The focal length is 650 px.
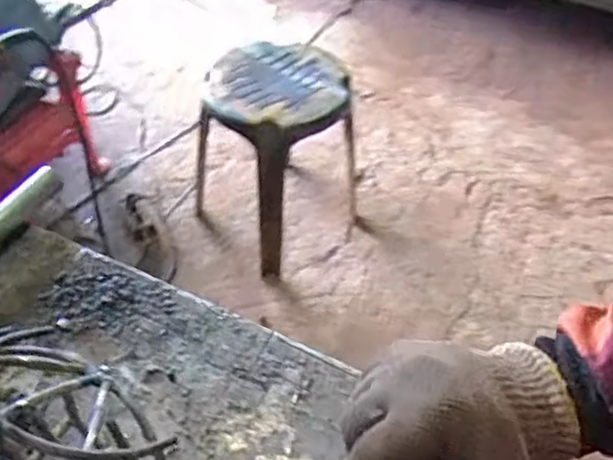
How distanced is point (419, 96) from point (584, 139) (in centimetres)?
52.1

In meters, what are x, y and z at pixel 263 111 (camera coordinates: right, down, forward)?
(-0.086, -0.237, 1.305)

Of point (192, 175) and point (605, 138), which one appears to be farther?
point (605, 138)

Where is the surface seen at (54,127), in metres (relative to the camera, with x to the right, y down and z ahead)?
(-0.673, -0.273, 1.737)

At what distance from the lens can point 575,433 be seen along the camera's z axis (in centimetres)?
34.3

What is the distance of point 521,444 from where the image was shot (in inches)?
13.17

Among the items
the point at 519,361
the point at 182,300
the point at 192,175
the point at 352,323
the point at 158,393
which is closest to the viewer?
the point at 519,361

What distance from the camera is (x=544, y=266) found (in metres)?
1.644

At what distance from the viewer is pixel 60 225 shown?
1.675 metres

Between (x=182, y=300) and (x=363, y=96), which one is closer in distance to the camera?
(x=182, y=300)

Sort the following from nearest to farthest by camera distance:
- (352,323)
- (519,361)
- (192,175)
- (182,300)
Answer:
(519,361)
(182,300)
(352,323)
(192,175)

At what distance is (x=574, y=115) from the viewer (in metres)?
2.073

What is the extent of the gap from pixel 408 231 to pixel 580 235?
0.443 metres

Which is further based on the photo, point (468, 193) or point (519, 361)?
point (468, 193)

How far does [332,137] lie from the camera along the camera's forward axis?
1857 mm

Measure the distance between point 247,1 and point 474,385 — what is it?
7.787ft

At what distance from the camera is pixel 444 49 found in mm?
2203

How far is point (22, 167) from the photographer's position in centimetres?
167.8

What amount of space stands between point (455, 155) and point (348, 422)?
5.320 ft

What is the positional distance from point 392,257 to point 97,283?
1.221 m

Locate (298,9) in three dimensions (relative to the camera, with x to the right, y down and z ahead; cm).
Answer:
(-3.1, -83.5, 246.5)

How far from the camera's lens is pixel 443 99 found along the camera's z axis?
2032 millimetres

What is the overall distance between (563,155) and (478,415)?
1.741 metres
